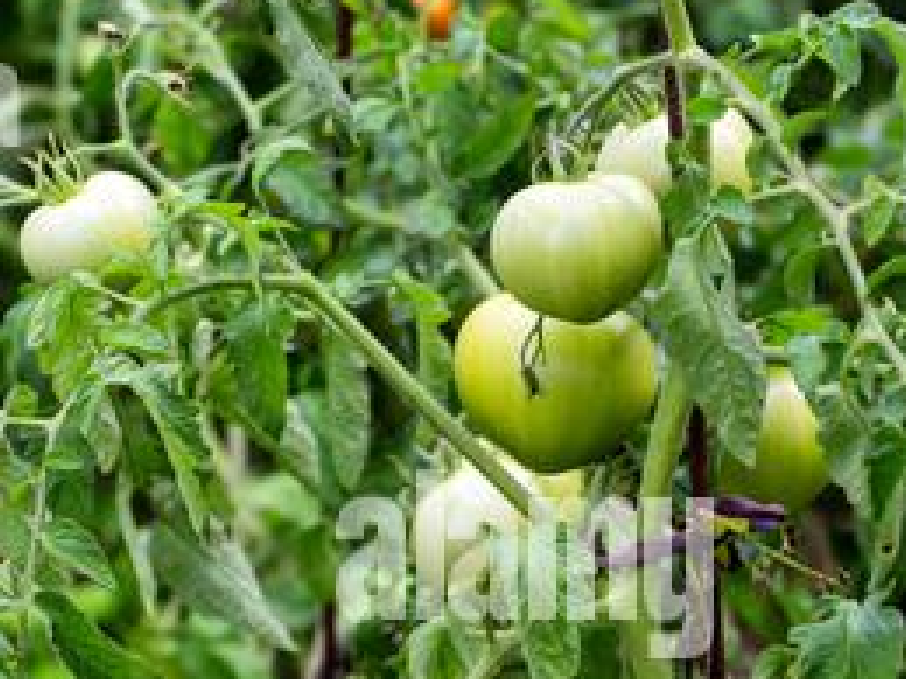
- please estimate depth for the point at (50,495)
- 1.30 m.
- Determine whether the point at (533,246) is located at a distance greater than 3 m from the camera.
- No.
- Who's closer to the camera, the point at (439,141) or the unripe tomato at (554,383)?
- The unripe tomato at (554,383).
- Depth of the point at (547,600) from the viewer?
- 1.25 m.
